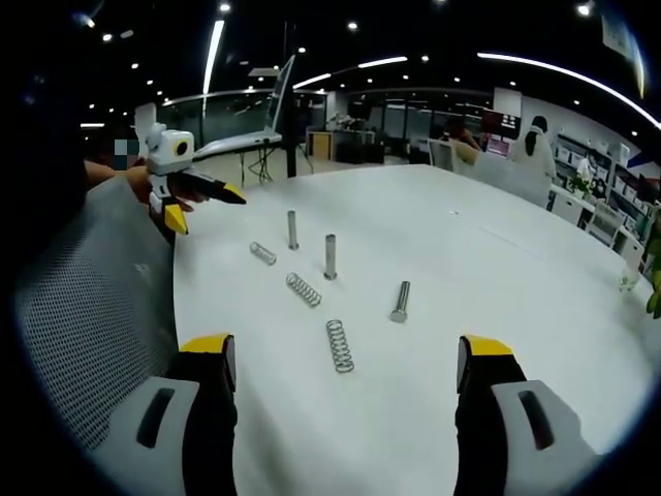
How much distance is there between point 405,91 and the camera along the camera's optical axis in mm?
4331

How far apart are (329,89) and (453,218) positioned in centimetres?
619.6

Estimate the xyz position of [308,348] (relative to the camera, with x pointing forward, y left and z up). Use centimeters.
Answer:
(18.9, 2.9, -9.7)

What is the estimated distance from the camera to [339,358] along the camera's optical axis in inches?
7.11

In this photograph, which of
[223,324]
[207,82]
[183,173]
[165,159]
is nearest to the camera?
[223,324]

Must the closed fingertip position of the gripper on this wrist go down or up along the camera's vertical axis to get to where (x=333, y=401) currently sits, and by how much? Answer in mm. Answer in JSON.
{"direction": "down", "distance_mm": 63}

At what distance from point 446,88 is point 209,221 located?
5.73 metres

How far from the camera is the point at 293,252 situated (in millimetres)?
332

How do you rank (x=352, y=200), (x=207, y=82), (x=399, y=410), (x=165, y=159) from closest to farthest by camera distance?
(x=399, y=410), (x=165, y=159), (x=352, y=200), (x=207, y=82)

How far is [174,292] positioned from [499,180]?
133.2 cm

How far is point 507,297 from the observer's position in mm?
238

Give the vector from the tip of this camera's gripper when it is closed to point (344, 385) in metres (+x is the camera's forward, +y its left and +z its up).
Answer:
(0.030, -0.001, -0.055)

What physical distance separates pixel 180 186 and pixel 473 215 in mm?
662

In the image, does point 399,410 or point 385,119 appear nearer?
point 399,410

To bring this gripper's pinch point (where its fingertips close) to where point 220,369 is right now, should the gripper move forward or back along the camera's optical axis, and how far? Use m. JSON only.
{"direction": "back", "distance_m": 0.067}

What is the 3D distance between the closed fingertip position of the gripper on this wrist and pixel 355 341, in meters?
0.08

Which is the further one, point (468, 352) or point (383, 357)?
point (383, 357)

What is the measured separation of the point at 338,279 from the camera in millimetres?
279

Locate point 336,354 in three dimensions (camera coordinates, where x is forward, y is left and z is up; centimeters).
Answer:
(18.3, 0.2, -10.0)

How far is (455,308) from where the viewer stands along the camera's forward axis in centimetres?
22.9

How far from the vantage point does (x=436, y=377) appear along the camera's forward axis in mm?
156

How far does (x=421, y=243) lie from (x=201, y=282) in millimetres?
357

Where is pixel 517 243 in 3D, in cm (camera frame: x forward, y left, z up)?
(37.9, -41.1, 0.5)

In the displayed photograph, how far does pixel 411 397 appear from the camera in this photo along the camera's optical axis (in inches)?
5.60

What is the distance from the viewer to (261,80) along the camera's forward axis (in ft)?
13.65

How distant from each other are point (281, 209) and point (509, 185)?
3.638 ft

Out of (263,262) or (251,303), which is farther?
(263,262)
